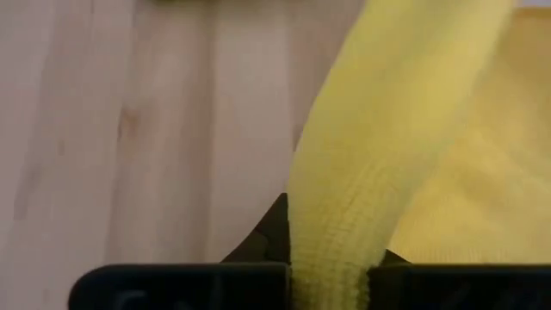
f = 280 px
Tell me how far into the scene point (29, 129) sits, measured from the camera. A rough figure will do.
roughly 15 cm

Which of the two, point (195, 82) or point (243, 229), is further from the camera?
point (195, 82)

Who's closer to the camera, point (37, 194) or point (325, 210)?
point (325, 210)

